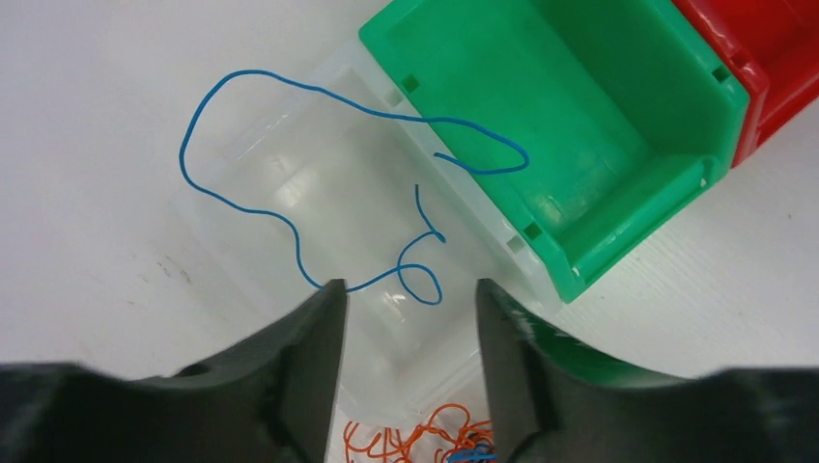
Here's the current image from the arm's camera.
Laterally, the adjoining green plastic bin at (592, 77) lies away from the gripper tips by 115 millimeters right.
Laterally, the red bin at (760, 33) lies away from the gripper tips by 220 millimeters right.
The approach depth from the fingertips to the red bin at (760, 33) is about 181 millimeters.
In the gripper's forward direction, the gap from the tips to the adjoining green plastic bin at (592, 77) measures 162 millimeters.
